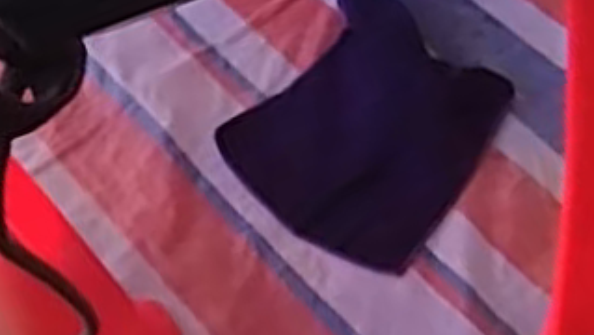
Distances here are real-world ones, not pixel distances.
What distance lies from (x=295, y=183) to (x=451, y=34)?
0.868ft

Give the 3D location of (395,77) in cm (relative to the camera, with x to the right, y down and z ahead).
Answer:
(10.2, -9.3, 117.7)

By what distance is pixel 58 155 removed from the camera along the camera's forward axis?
1.202 meters

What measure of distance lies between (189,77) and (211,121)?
0.066 meters

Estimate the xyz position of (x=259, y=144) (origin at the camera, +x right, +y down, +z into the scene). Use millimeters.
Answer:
(-38, -24, 1182)

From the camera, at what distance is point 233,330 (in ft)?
3.510

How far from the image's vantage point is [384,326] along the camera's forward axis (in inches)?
41.84

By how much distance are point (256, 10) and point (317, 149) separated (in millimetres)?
220

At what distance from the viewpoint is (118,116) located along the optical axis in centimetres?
122.7

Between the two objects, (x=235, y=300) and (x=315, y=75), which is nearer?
(x=235, y=300)

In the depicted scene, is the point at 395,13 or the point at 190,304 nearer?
the point at 190,304

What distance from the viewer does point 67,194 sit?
117.4 centimetres

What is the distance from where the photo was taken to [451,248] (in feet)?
3.569

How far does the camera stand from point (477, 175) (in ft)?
3.629

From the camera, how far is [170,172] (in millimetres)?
1186

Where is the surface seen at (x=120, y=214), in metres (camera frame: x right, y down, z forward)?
(-0.175, 0.047, 1.150)

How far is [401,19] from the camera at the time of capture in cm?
122.1

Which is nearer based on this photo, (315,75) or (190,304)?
(190,304)

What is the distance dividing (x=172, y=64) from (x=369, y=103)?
0.229 metres

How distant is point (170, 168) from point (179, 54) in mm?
145

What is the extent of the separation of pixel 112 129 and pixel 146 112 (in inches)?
1.54
